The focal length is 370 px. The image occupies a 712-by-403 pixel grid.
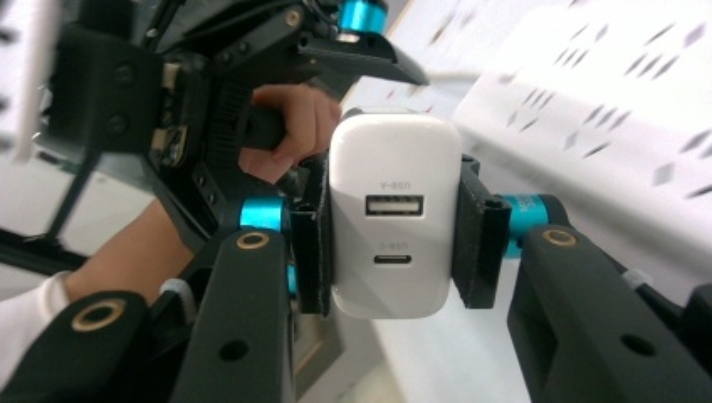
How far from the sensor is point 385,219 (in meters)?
0.094

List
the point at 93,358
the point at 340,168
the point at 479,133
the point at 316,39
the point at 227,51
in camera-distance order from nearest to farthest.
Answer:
the point at 93,358, the point at 340,168, the point at 316,39, the point at 227,51, the point at 479,133

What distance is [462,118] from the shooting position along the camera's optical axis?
0.774 ft

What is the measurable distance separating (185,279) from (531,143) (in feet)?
0.550

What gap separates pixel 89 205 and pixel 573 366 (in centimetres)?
274.5

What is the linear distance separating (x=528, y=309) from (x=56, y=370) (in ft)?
0.259

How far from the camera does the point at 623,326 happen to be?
0.052 m

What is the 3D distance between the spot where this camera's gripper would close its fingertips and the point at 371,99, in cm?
37.7

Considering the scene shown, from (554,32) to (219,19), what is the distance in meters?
0.176

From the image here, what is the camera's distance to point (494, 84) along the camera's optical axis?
0.224 metres

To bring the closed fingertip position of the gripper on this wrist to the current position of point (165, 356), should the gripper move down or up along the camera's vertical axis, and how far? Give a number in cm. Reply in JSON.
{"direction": "down", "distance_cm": 1.9}

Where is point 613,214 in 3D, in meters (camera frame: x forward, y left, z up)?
(0.159, -0.113, -0.006)

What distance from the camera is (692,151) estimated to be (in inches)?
4.82

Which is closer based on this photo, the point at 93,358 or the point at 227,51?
the point at 93,358

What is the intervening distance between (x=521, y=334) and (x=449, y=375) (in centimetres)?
13.5

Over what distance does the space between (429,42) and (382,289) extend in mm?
370

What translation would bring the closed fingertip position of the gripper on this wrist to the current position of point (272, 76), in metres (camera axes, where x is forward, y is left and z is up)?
(0.028, 0.041, 0.055)

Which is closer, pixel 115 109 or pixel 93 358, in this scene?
pixel 93 358

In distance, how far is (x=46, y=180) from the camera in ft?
6.836

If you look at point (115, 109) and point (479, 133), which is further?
point (479, 133)

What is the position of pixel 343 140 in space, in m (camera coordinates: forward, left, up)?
(0.087, 0.003, 0.014)

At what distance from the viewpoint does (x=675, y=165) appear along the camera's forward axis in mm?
125

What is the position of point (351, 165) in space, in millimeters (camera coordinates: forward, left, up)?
(89, 1, 9)

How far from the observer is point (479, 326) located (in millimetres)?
192

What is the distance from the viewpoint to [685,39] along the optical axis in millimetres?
142

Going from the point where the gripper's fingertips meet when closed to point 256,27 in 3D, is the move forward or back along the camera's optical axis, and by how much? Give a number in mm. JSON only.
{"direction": "forward", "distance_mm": 26}

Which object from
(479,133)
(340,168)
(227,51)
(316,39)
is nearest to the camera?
(340,168)
